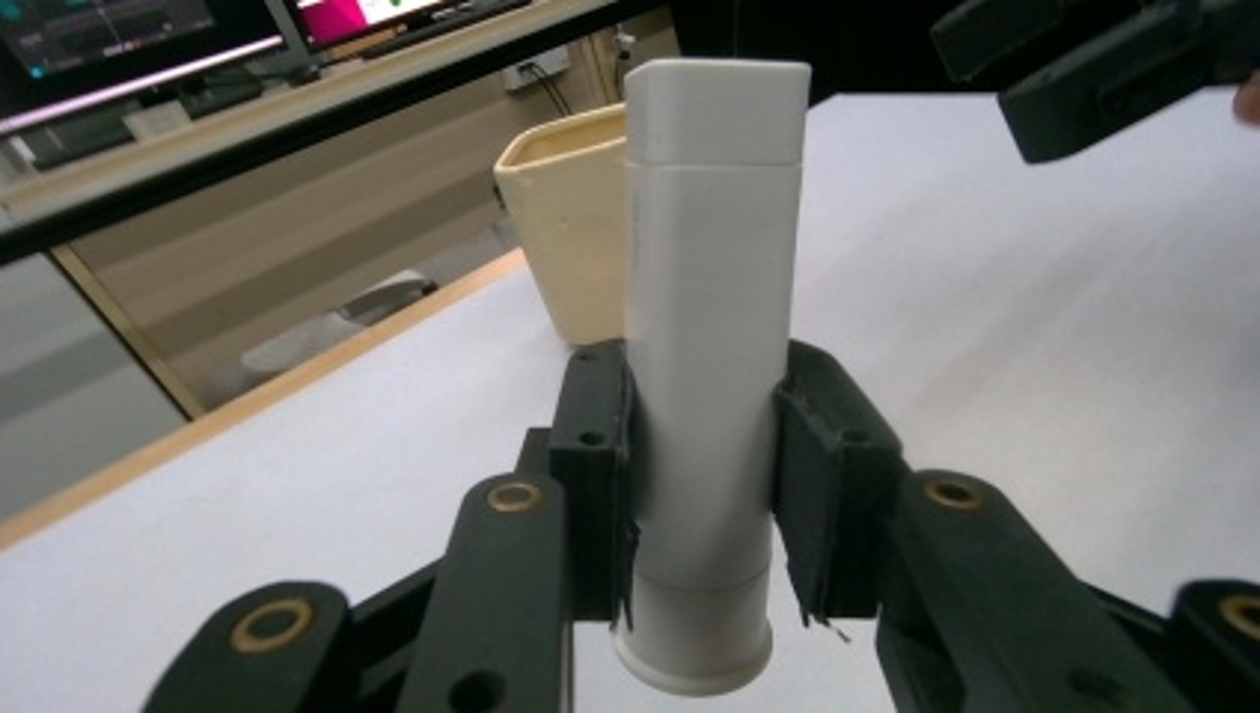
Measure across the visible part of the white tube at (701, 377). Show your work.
Physical size ≈ 2.1 cm
Opposite edges: (633, 376), (782, 379)
Size in pixels = √((782 − 633)² + (379 − 376)²) = 149 px
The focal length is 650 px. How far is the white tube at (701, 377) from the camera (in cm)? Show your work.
Depth = focal length × physical size ÷ size in pixels = 650 × 2.1 ÷ 149 = 9.2 cm
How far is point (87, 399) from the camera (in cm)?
116.5
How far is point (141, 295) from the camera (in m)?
1.199
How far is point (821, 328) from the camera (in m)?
0.322
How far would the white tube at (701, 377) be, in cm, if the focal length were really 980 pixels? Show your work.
Depth = focal length × physical size ÷ size in pixels = 980 × 2.1 ÷ 149 = 13.8 cm
